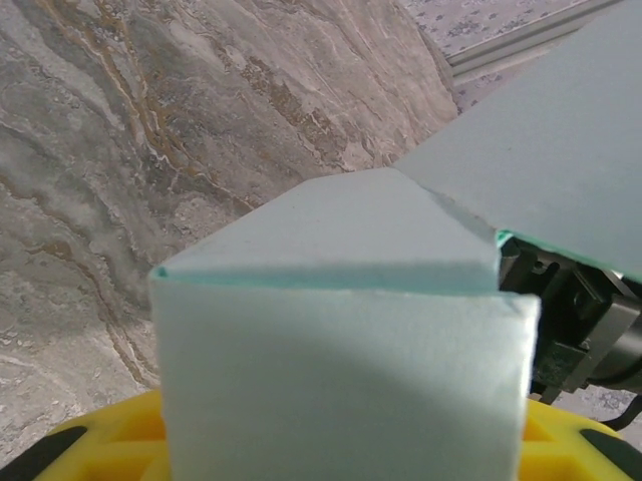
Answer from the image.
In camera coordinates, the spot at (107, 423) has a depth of 6.4 centimetres.
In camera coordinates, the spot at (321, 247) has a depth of 5.5 centimetres.
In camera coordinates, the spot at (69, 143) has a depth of 16.8 centimetres.
